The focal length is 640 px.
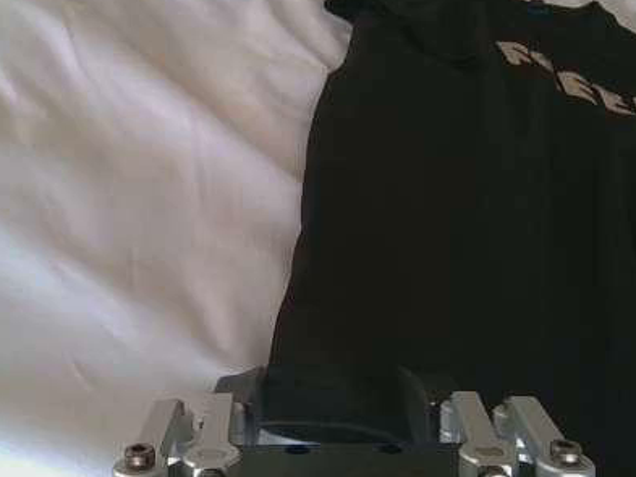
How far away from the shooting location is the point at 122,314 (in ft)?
0.693

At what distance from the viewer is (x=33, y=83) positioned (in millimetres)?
268

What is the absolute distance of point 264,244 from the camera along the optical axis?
260 millimetres

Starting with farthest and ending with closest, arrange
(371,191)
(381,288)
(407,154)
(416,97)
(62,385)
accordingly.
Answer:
1. (416,97)
2. (407,154)
3. (371,191)
4. (381,288)
5. (62,385)

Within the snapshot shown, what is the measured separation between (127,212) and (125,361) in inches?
2.58

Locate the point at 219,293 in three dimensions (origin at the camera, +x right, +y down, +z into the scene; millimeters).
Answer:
(-36, 20, 234)

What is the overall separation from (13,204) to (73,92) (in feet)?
0.244

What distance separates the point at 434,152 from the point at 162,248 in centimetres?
19.0

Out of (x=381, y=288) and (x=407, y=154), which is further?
(x=407, y=154)

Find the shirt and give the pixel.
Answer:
[539,235]

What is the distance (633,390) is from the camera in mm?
292

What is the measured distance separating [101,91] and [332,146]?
118 mm

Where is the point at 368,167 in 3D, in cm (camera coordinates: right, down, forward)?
(2.6, -3.7, 33.4)

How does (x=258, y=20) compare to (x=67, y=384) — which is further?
(x=258, y=20)

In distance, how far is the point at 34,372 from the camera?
184 millimetres

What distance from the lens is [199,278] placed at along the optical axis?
23.5cm

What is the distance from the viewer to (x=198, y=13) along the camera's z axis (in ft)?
1.328

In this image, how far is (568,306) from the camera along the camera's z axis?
1.034ft
